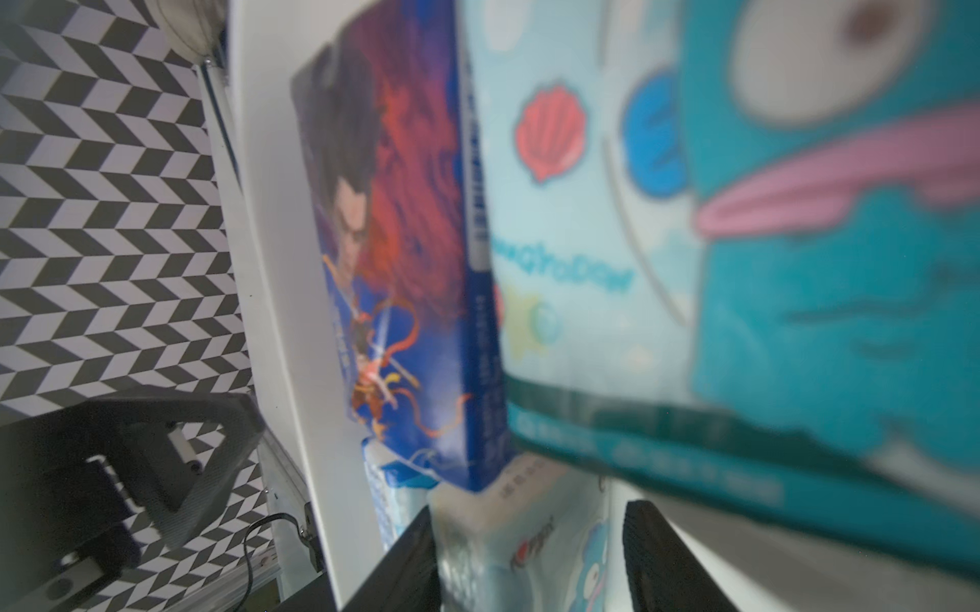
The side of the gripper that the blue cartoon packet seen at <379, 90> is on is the left.
